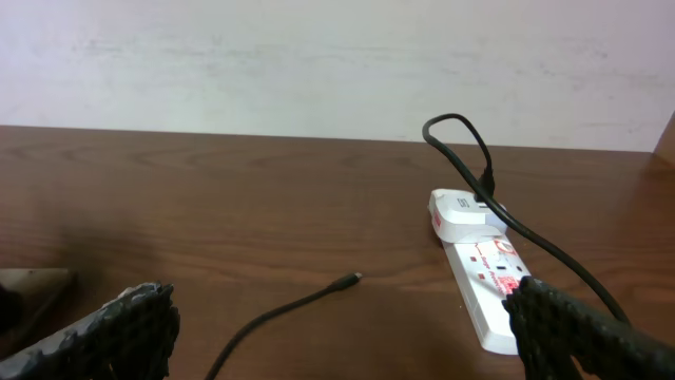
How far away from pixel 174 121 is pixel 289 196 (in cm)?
30.6

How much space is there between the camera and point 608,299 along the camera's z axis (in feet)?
0.972

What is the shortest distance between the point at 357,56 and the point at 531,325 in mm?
518

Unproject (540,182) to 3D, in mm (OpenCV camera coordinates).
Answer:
(296, -9, 488)

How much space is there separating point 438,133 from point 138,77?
52.1 cm

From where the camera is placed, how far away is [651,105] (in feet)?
1.852

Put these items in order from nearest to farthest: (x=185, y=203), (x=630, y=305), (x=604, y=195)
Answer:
(x=630, y=305) < (x=185, y=203) < (x=604, y=195)

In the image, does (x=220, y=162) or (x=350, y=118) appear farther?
(x=350, y=118)

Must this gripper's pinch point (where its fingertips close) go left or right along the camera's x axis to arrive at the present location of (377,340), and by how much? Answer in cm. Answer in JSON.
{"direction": "right", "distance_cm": 3.4}

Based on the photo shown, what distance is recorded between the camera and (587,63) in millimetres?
534

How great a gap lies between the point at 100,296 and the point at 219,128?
0.369m

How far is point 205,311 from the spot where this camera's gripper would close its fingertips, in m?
0.231

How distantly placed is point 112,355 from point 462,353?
0.252 m

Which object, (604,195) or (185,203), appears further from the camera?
(604,195)

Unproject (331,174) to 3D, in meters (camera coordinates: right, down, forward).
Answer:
(-0.004, -0.020, 0.496)

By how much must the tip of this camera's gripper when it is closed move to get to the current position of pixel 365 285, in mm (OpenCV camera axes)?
(29, 55, 220)

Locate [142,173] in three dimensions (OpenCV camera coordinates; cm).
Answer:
(-27.4, -2.1, 48.8)

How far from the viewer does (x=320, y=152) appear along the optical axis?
55.8 cm

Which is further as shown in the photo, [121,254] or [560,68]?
[560,68]

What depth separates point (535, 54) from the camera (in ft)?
1.733

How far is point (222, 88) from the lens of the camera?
1.875 feet

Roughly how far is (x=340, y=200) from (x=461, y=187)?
0.171m

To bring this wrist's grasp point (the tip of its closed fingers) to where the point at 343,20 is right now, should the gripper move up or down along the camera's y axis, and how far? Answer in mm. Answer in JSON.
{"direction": "up", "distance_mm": 288}

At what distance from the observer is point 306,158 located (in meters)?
0.538

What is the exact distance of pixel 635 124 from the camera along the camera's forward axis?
0.581 metres

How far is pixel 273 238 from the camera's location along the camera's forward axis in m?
0.372

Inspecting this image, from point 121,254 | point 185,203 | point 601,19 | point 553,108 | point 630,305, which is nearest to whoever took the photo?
point 630,305
